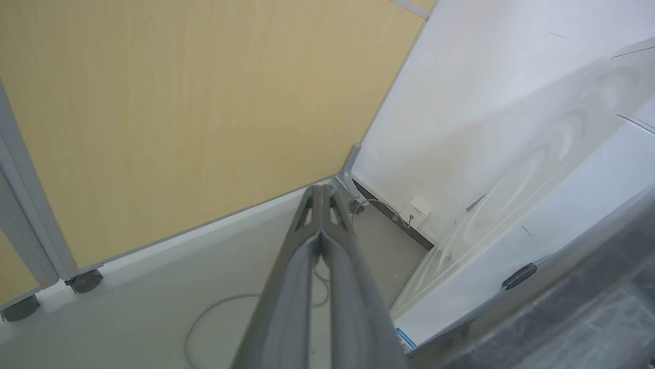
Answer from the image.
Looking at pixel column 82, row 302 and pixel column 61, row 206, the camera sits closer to pixel column 61, row 206.
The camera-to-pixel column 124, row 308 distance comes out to 57.5 cm.
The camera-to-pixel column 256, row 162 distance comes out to 72.4 cm.
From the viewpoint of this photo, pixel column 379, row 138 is 109.6 cm away.
